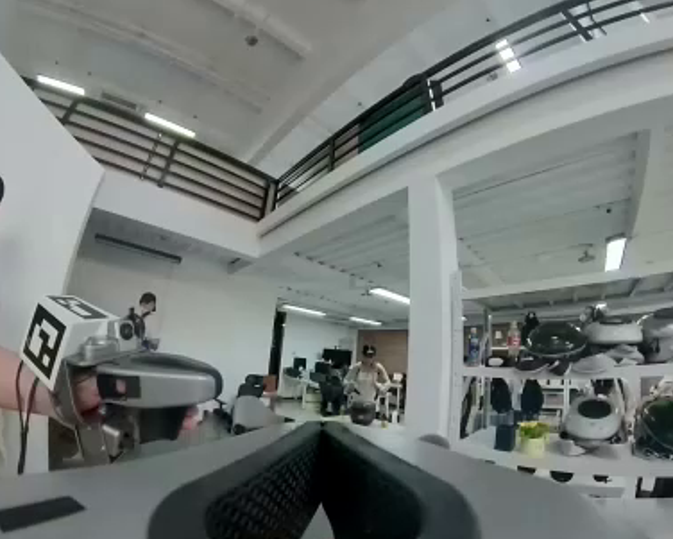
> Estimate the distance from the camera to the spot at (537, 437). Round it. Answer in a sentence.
In this image, the depth of the spot at (537, 437) is roughly 3 feet.
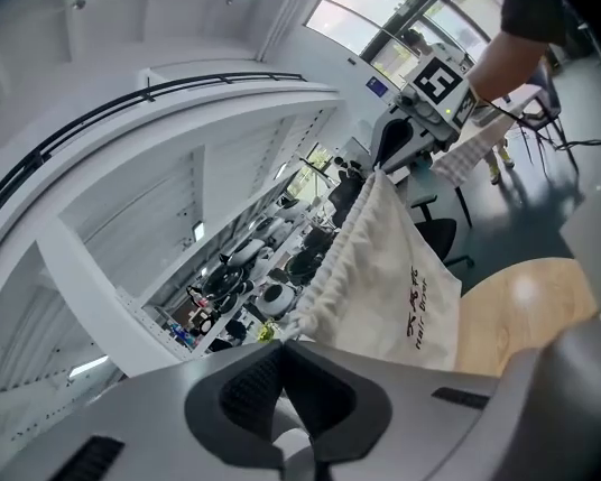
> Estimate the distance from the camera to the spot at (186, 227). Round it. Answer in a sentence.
In this image, the depth of the spot at (186, 227) is roughly 8 feet.
